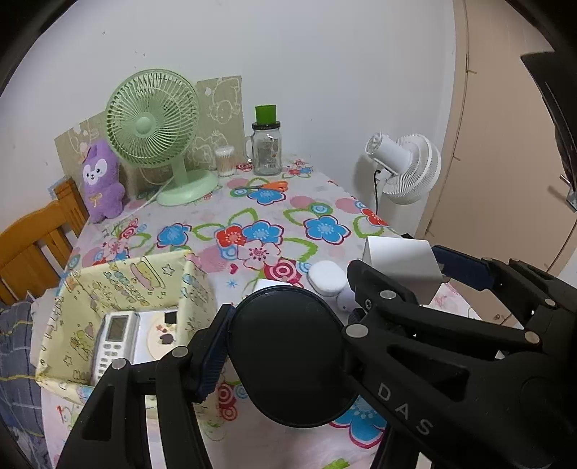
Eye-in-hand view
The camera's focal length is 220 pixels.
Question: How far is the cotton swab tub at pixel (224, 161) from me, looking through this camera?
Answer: approximately 545 millimeters

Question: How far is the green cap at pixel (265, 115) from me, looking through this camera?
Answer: approximately 458 millimeters

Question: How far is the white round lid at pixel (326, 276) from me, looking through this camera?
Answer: approximately 289 millimeters

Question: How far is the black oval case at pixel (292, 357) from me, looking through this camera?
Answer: approximately 91 millimeters

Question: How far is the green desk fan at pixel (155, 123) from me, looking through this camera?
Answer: approximately 299 millimeters

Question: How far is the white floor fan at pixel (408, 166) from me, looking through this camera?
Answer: approximately 661 millimeters

